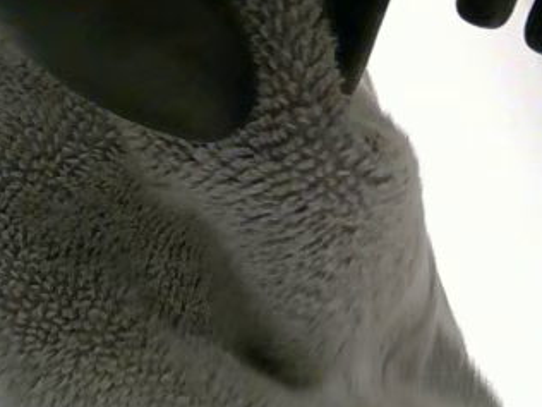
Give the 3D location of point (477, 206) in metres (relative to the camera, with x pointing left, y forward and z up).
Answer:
(-0.145, 0.470, -0.002)

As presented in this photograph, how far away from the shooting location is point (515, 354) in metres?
0.419

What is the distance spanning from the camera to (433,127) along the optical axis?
0.481 m

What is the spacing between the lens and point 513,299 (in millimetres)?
446

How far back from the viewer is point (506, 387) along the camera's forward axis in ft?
1.309

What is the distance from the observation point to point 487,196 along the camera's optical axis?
0.486 metres

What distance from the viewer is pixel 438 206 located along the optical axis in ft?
1.444

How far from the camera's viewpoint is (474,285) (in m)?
0.425

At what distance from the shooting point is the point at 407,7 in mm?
540

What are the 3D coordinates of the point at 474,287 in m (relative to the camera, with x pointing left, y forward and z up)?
(-0.129, 0.424, -0.053)

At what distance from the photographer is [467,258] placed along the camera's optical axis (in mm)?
435

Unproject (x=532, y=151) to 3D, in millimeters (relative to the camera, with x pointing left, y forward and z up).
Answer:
(-221, 564, 43)
